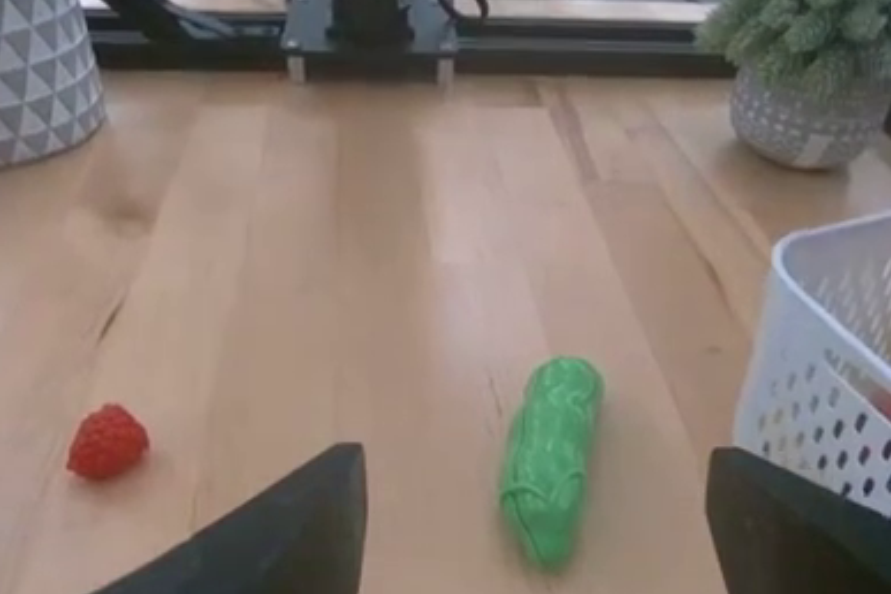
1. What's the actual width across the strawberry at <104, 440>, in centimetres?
Around 2.8cm, I'd say.
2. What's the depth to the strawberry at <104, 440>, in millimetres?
The depth is 260mm.
